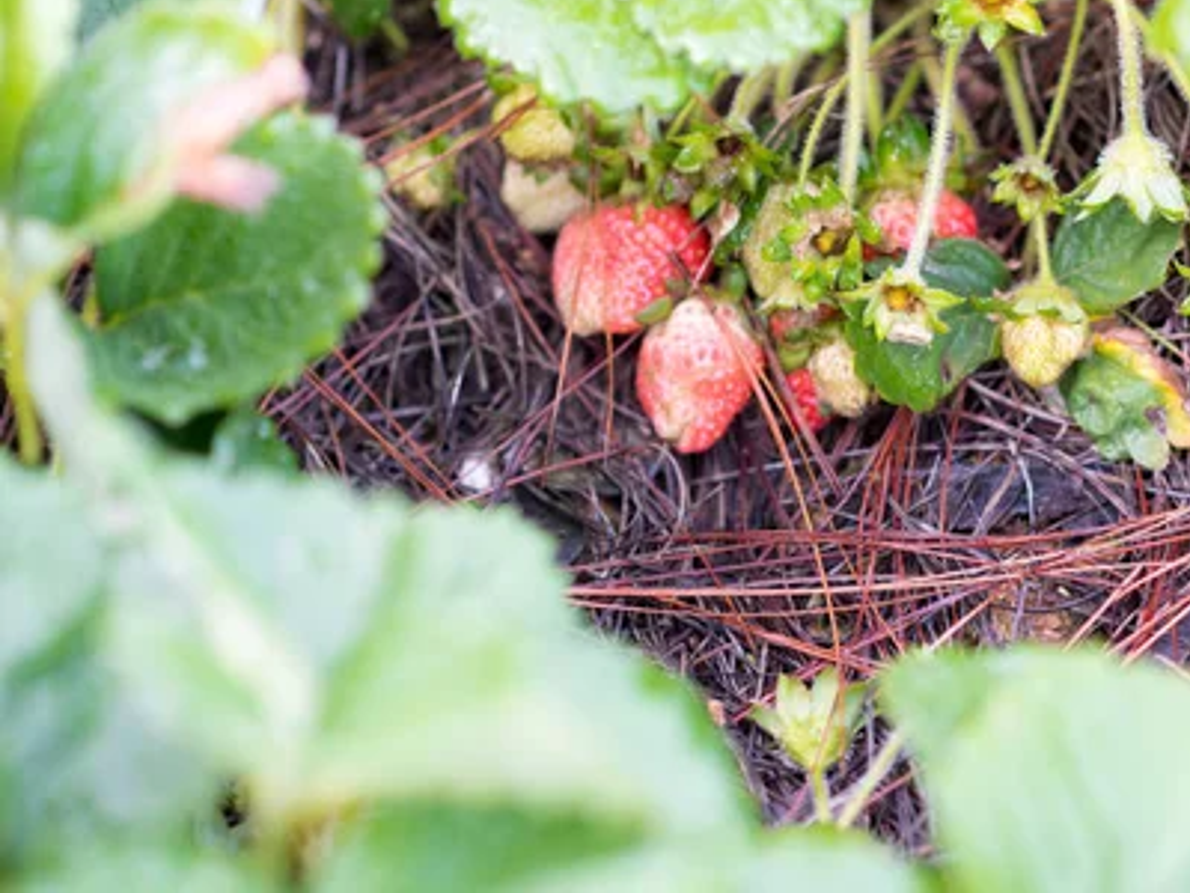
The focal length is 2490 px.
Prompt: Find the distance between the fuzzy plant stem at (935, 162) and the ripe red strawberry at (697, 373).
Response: roughly 6.1 centimetres

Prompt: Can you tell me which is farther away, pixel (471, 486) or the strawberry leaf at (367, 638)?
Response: It would be pixel (471, 486).

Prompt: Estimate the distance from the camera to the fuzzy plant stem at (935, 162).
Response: 45.0 centimetres, roughly.

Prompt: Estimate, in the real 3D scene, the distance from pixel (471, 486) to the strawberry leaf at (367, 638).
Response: My estimate is 16.6 centimetres.

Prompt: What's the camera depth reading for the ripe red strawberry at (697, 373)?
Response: It's 46.6 centimetres away.

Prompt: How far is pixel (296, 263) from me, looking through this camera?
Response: Around 36.6 centimetres.

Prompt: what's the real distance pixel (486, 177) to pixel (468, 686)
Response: Roughly 22.2 centimetres.

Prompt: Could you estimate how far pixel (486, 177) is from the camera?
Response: Maybe 51.1 centimetres.

